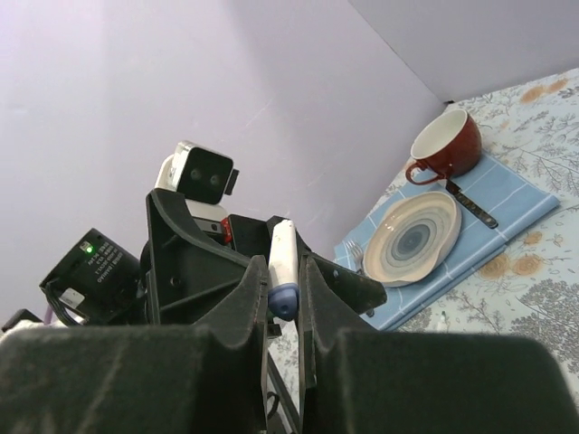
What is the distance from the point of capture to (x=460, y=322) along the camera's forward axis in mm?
430

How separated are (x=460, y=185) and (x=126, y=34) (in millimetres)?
671

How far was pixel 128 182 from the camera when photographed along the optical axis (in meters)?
0.70

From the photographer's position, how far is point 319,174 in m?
0.81

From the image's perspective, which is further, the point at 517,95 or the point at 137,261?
the point at 517,95

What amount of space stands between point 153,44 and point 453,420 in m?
0.80

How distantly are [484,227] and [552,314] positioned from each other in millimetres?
164

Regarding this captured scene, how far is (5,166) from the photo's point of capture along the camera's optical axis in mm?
640

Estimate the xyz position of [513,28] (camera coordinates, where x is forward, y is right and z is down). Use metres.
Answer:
(0.583, 0.371, -0.320)

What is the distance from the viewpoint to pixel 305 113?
2.563 ft

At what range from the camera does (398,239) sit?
62.4 centimetres

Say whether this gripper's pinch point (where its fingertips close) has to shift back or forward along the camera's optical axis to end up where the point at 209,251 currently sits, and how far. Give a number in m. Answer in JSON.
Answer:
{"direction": "forward", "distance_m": 0.046}

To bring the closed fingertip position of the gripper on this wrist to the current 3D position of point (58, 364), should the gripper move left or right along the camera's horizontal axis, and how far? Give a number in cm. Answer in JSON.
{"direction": "left", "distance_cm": 2.0}

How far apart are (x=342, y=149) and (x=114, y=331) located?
0.81 m

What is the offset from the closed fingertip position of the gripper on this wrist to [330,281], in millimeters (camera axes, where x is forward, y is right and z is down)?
(79, 28, 20)

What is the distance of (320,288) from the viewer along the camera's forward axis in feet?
0.35

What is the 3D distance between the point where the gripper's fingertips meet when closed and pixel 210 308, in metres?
0.06

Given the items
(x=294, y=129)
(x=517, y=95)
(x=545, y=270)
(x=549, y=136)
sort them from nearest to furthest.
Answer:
(x=545, y=270) → (x=549, y=136) → (x=517, y=95) → (x=294, y=129)

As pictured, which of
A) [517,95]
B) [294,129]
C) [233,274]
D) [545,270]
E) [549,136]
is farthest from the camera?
[294,129]

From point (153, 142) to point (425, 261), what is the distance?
549 mm

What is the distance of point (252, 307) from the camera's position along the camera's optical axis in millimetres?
91

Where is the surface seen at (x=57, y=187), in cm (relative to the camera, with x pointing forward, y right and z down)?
(66.6, -44.0, -6.3)

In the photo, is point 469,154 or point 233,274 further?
point 469,154

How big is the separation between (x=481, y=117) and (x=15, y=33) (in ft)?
2.85

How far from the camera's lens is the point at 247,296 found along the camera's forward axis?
0.10m

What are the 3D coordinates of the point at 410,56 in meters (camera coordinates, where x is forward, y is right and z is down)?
(0.805, 0.275, -0.376)
